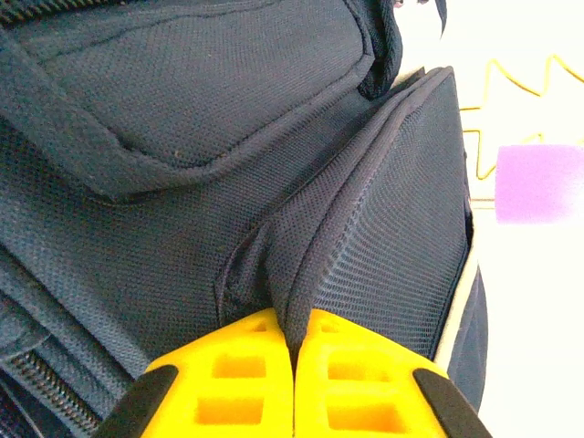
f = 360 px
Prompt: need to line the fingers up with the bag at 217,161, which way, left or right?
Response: Should be left.

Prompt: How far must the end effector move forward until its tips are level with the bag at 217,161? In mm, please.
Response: It's 17 mm.

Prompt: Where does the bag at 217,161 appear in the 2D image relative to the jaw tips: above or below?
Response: The bag at 217,161 appears above the jaw tips in the 2D image.

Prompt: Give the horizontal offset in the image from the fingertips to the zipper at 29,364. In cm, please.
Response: It's 6 cm to the left.

